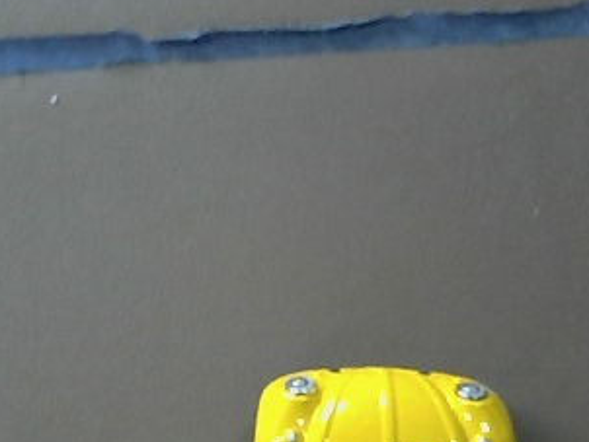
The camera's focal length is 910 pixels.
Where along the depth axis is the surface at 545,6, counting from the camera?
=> 21 cm from the camera.
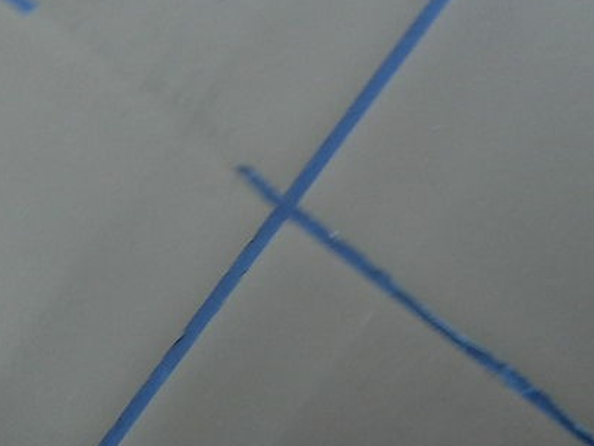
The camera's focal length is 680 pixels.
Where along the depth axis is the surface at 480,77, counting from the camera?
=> 40 cm from the camera.
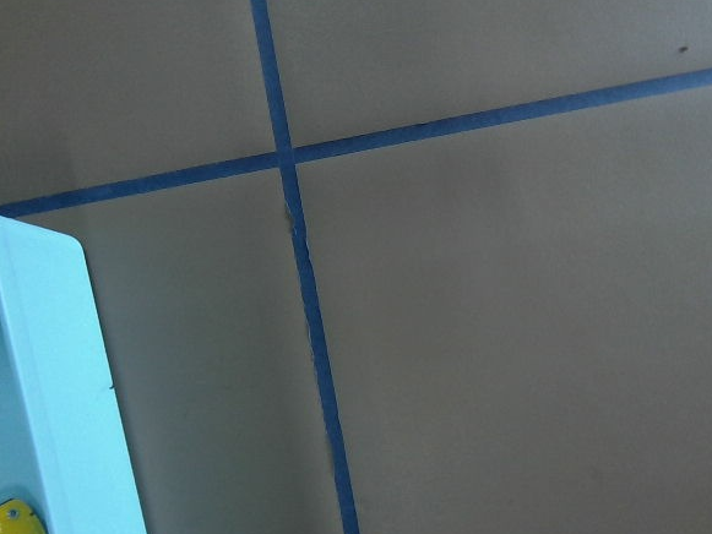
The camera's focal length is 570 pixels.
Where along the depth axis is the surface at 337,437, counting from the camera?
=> 36 cm from the camera.
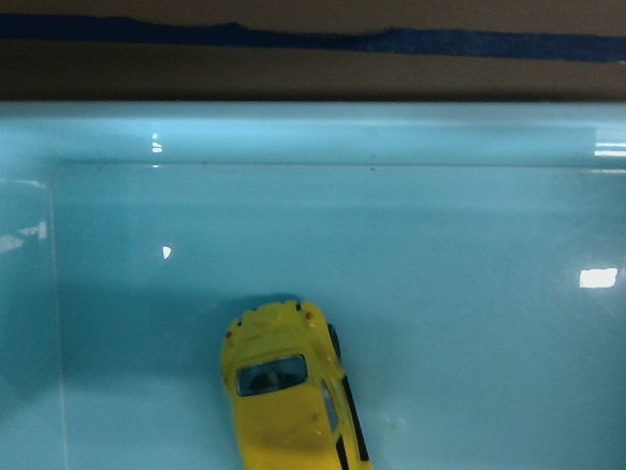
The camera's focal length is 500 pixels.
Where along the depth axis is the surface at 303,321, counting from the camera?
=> 19 cm from the camera.
